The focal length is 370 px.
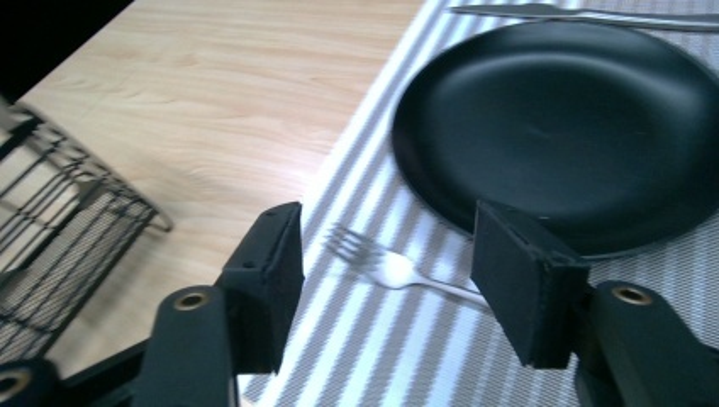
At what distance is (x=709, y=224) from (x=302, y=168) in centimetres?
27.2

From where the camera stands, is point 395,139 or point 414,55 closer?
point 395,139

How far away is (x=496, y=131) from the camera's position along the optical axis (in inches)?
10.68

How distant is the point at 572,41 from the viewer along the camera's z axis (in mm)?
286

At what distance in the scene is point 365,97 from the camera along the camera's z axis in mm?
338

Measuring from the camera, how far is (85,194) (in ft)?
0.859

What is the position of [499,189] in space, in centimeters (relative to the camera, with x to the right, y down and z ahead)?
(9.4, -0.9, 24.6)

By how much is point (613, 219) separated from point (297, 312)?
0.202 metres

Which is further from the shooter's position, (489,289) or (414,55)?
(414,55)

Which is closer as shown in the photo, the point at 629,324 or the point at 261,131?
the point at 629,324

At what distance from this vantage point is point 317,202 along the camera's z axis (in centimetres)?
28.7

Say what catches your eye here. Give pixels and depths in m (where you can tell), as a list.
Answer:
- fork (394, 270): 0.242 m
- basket (58, 246)

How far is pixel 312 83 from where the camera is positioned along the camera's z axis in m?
0.367

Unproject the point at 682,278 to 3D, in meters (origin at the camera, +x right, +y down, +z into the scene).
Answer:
(0.178, 0.042, 0.201)

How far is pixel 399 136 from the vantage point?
27.1 centimetres

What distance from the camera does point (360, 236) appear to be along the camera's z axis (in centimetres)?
26.2

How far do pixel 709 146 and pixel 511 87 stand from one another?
127 millimetres

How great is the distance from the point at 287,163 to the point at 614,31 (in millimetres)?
273
